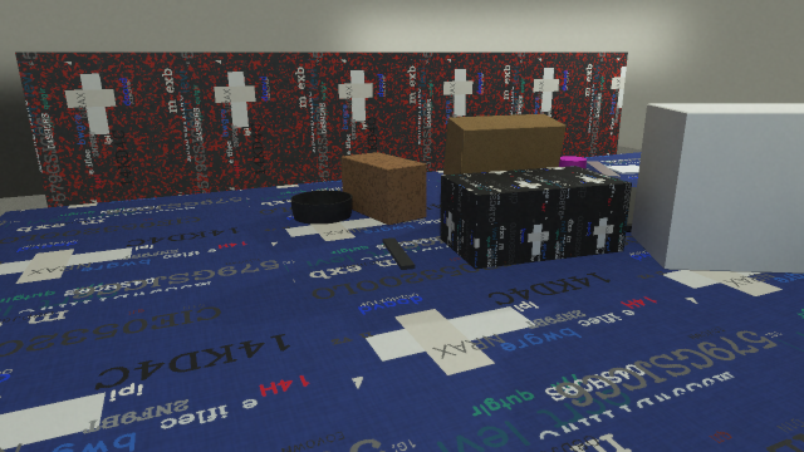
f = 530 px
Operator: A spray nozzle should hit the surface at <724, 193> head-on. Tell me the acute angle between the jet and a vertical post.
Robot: 90°
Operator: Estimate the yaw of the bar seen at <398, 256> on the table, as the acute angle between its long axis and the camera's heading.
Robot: 14°
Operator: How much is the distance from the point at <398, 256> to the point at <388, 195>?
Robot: 0.099 meters
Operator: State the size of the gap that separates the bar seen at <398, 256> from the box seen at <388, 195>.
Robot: 0.047 meters
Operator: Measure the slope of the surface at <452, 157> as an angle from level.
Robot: 90°
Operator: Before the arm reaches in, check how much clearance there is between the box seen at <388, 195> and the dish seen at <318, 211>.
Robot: 0.005 meters
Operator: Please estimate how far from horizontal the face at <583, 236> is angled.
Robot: 90°
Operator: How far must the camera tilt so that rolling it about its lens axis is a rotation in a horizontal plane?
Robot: 73°
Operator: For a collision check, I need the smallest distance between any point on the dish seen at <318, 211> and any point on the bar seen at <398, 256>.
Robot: 0.075 meters
